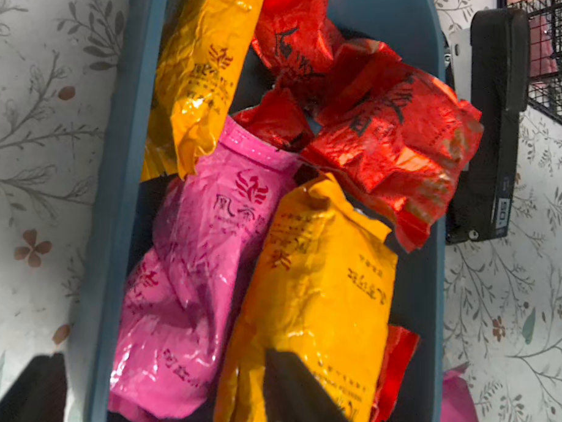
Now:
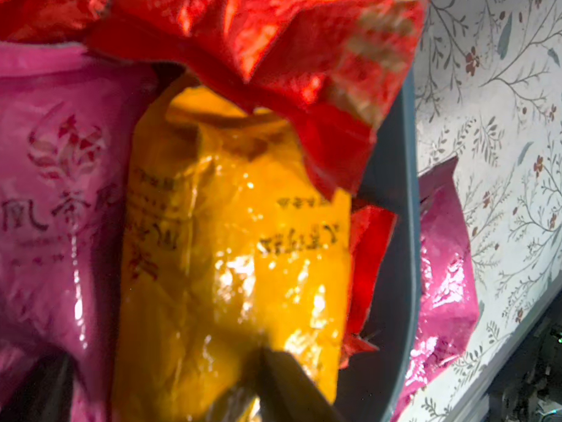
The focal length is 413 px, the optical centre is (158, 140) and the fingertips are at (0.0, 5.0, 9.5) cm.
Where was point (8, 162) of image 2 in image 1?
[225, 178]
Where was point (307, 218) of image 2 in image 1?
[370, 276]
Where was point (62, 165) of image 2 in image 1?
[247, 193]
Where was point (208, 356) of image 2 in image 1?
[310, 323]
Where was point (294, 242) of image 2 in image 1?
[362, 283]
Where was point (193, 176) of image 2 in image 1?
[323, 219]
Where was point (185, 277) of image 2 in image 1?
[307, 269]
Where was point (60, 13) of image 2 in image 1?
[268, 136]
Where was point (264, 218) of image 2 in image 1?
[352, 258]
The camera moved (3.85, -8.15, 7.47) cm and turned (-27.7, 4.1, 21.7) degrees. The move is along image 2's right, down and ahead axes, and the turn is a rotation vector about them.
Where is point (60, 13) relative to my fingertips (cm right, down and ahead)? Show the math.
In image 1: (268, 136)
Lens distortion: small
Without the rotation = (268, 136) rotated by (27.7, -4.1, -21.7) degrees = (200, -118)
Shift in x = 200 − 60 = 140 px
Pixels from centre = 200 − 158 = 42 px
Depth = (focal length × move right − pixels from centre × move ahead) / shift = (413 × 3.85 − 42 × 7.47) / 140 = (1590.05 − 313.74) / 140 = 1276.31 / 140 = 9.1 cm
Right of the camera ≈ -2.2 cm
Down from the camera ≈ -2.6 cm
Offset = (right, down, depth) − fingertips = (-2.2, -2.6, 9.1) − (0.0, 5.0, 9.5) = (-2.2, -7.6, -0.4) cm
Between the fingers? no
